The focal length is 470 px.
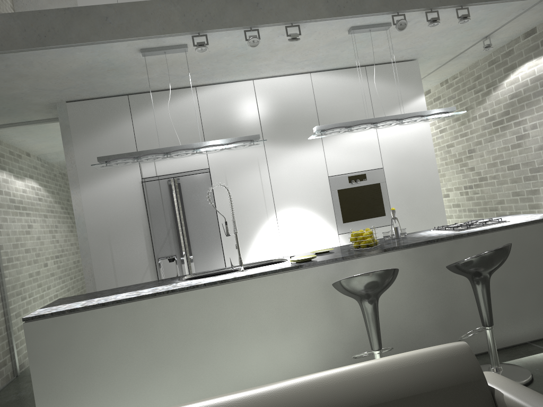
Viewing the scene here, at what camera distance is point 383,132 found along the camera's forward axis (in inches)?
226

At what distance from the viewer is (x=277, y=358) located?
3.49 meters

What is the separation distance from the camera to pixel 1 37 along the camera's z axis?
367 cm

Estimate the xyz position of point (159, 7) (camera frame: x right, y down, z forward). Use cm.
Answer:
(-93, -162, 388)

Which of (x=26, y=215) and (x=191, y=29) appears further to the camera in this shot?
(x=26, y=215)

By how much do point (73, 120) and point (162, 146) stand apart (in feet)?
3.26

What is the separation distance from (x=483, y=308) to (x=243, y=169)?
120 inches

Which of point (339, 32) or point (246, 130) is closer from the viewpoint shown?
point (339, 32)

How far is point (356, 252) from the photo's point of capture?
3737 millimetres

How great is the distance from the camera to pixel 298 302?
354cm

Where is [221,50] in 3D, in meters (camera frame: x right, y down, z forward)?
(-0.47, -1.45, 4.45)

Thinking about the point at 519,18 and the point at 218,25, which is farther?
the point at 519,18

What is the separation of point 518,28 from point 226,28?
138 inches

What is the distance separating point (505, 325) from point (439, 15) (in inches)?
114

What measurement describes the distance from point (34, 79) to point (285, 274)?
2983 mm

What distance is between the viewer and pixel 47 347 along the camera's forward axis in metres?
3.24

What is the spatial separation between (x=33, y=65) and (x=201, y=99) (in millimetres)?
1845

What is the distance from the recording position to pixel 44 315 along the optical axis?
325 centimetres

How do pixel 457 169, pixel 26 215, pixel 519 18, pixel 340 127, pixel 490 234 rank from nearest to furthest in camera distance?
pixel 490 234 < pixel 340 127 < pixel 519 18 < pixel 26 215 < pixel 457 169

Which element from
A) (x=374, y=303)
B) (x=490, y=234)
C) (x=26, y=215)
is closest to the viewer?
(x=374, y=303)

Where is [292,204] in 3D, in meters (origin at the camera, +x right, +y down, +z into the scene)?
(0.25, 0.01, 5.51)

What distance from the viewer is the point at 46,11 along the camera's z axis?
3736 mm

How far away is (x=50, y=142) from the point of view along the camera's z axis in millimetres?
5731
